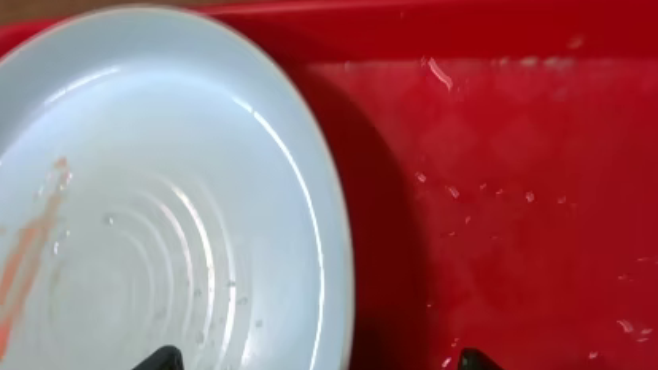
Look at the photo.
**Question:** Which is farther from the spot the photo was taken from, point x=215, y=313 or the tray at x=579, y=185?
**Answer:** I think point x=215, y=313.

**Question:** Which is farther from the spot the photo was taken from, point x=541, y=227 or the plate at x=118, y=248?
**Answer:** I think the plate at x=118, y=248.

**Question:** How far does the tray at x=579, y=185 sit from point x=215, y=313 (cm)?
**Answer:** Close to 10.2 centimetres.

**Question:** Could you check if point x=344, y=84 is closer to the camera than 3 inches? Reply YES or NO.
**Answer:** NO

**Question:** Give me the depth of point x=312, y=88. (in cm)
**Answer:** About 16.0 centimetres.

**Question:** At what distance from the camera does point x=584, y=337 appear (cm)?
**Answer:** Estimated at 11.7 centimetres.

